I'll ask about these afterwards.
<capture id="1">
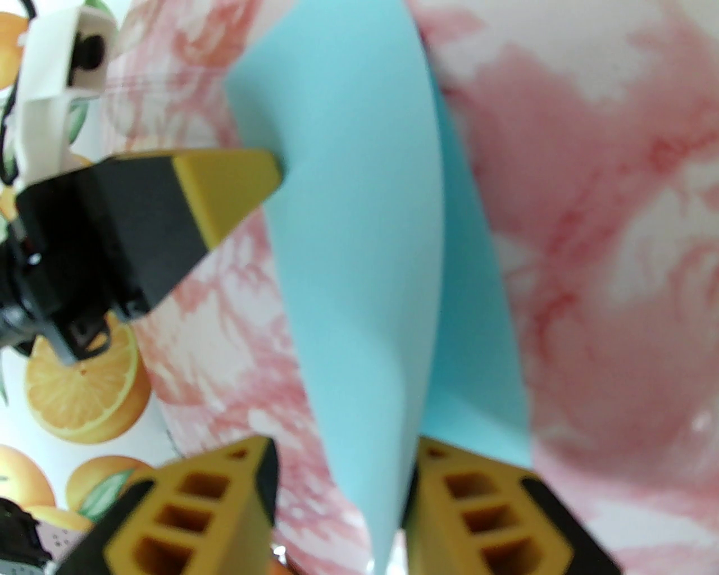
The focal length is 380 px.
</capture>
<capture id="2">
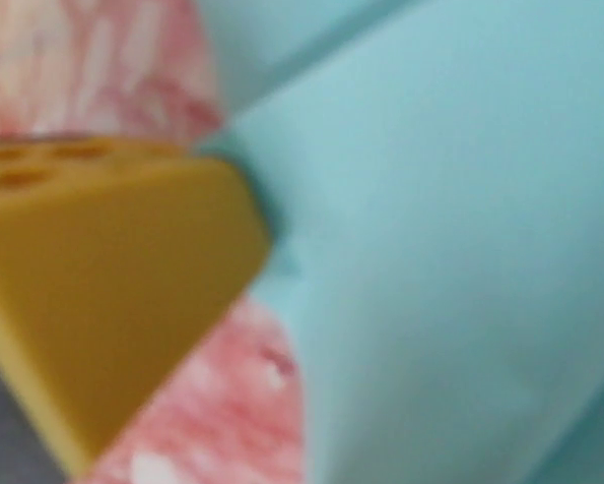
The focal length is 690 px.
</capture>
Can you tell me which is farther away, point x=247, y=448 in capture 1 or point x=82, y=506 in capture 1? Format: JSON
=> {"answer": "point x=82, y=506 in capture 1"}
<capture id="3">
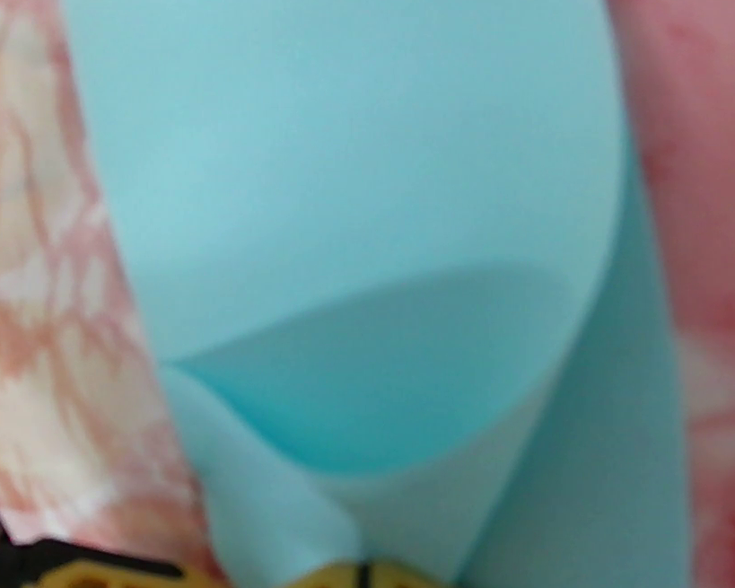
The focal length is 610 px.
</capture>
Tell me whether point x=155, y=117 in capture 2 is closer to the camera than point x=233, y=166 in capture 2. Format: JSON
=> {"answer": false}
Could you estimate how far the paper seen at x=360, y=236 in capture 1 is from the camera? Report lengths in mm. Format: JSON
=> {"answer_mm": 117}
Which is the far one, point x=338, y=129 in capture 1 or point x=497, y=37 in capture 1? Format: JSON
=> {"answer": "point x=338, y=129 in capture 1"}
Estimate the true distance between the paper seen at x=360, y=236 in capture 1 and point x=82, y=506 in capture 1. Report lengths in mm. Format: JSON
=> {"answer_mm": 881}
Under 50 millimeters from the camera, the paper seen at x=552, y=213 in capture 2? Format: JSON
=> {"answer": false}
